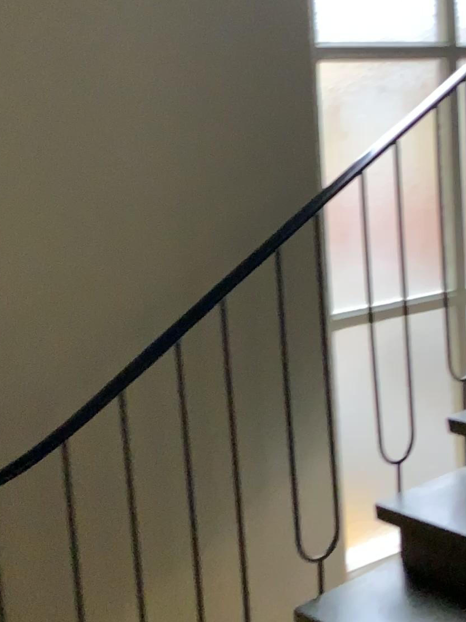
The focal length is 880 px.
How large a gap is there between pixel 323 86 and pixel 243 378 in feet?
3.37

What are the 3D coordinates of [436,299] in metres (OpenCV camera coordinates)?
(0.68, -0.04, 3.01)

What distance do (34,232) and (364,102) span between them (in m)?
1.34

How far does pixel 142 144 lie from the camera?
219 centimetres

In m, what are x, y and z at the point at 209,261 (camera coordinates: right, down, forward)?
(-0.06, -0.13, 2.34)

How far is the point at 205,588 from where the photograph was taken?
2.49 meters

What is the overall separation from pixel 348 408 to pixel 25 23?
68.2 inches

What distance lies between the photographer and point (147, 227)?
2224mm

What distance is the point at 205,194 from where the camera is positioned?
2312 mm

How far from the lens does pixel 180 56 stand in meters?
2.23

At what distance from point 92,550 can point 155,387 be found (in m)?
0.43

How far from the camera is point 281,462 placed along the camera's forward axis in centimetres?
252

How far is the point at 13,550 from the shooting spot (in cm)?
210

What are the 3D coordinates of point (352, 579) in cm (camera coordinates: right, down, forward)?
(30, 68, 231)

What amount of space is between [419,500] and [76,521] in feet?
2.91

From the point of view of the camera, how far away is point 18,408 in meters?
2.08

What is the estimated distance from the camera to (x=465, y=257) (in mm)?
3121
